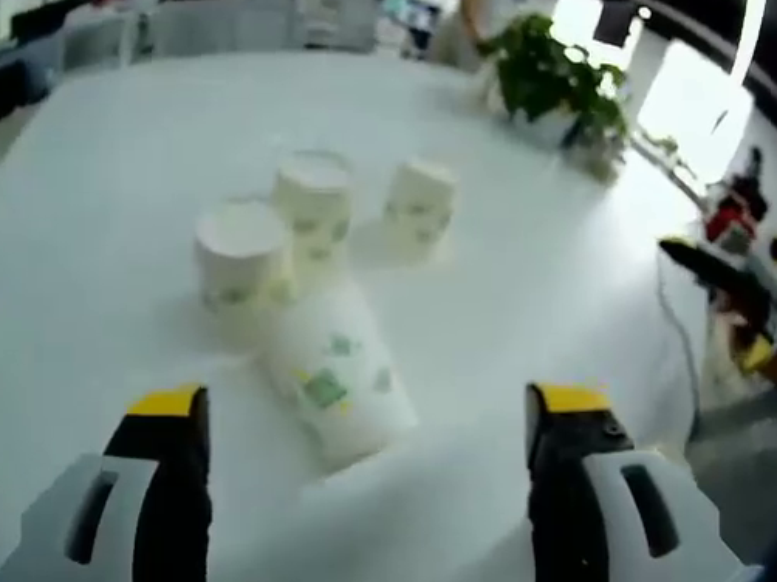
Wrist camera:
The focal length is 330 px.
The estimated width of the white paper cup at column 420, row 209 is 5.3 centimeters.
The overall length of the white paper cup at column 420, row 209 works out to 8.0 centimeters.
